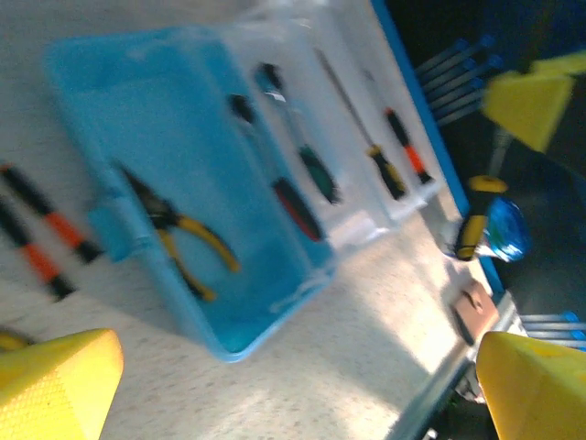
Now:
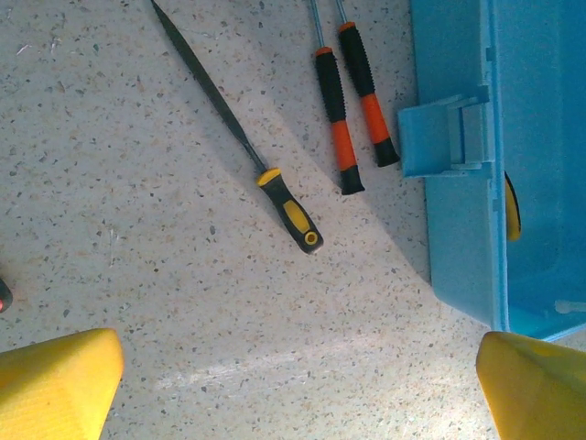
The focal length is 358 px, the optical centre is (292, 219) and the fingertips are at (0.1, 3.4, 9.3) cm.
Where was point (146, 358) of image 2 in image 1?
out of view
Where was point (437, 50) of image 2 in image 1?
[91, 164]
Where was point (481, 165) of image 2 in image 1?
[139, 241]
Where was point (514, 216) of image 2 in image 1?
[226, 255]
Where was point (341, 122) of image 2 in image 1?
[31, 243]
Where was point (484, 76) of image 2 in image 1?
[103, 181]
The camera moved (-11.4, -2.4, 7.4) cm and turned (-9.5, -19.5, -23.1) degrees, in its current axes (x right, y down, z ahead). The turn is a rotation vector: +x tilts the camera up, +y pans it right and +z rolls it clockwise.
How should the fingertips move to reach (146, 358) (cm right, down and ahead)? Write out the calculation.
Match in image 1: out of view, so can't triangulate
Depth ≈ 21.9 cm
Right of the camera = (x - centre x) × depth / focal length = (146 - 292) × 21.9 / 358 = -8.9 cm
Down from the camera = (y - centre y) × depth / focal length = (358 - 219) × 21.9 / 358 = 8.5 cm
Offset = (right, down, depth) - fingertips = (-8.9, 8.5, 21.9) - (0.1, 3.4, 9.3) = (-9.0, 5.1, 12.6) cm
Is that point where the fingertips would close? no
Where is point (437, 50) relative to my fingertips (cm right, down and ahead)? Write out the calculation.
Match in image 1: (91, 164)
Lens distortion: small
Without the rotation = (91, 164) rotated by (9.5, 19.5, 23.1) degrees = (267, 63)
Shift in x = 267 - 437 = -170 px
Pixels from centre = 267 - 292 = -25 px
Depth = (focal length × move right - pixels from centre × move ahead) / shift = (358 × (-11.4) - (-25) × 7.4) / (-170) = (-4081.2 - (-185)) / (-170) = -3896.2 / (-170) = 22.9 cm
Right of the camera = (x - centre x) × depth / focal length = (437 - 292) × 22.9 / 358 = 9.3 cm
Down from the camera = (y - centre y) × depth / focal length = (50 - 219) × 22.9 / 358 = -10.8 cm
Offset = (right, down, depth) - fingertips = (9.3, -10.8, 22.9) - (0.1, 3.4, 9.3) = (9.2, -14.2, 13.6) cm
Is that point where the fingertips would close? no
